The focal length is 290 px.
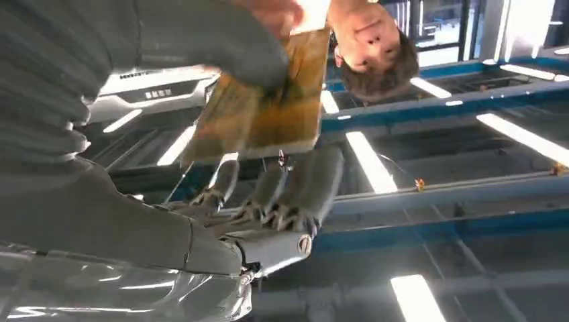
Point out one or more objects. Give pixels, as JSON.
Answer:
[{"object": "card", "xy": [268, 108]}]

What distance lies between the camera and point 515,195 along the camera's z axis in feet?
7.387

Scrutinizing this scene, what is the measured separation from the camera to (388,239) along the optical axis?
2266 millimetres

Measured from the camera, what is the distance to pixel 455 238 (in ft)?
7.173

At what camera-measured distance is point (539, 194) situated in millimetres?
2223

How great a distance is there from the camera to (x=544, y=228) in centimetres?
213.0

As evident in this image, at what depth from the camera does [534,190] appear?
7.248 ft

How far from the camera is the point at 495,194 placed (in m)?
2.257
